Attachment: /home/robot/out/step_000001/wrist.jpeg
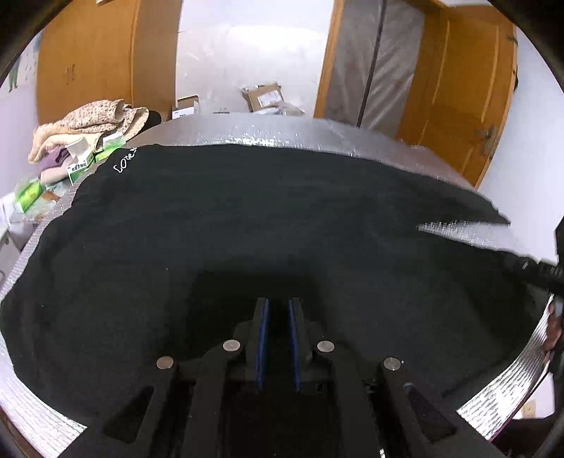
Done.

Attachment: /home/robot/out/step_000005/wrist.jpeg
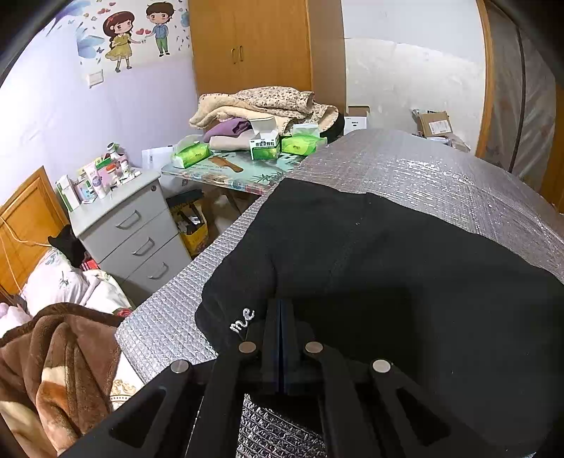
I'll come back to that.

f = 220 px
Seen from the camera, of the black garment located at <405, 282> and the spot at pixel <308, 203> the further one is the spot at pixel <308, 203>.
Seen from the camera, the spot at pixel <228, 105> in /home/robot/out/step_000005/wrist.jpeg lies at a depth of 712 mm.
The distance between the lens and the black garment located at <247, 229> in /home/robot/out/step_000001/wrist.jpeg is 165 mm.
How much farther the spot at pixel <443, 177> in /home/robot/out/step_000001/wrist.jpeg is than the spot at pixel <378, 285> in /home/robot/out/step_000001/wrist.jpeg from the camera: 252 mm.
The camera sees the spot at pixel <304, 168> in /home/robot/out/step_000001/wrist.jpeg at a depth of 249 mm.
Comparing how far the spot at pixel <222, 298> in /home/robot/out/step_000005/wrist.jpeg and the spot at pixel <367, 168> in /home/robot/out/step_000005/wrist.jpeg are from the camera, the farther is the spot at pixel <367, 168> in /home/robot/out/step_000005/wrist.jpeg.
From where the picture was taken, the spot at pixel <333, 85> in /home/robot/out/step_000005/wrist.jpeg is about 960 mm away.
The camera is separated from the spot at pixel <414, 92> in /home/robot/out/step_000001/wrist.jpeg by 1171 mm.
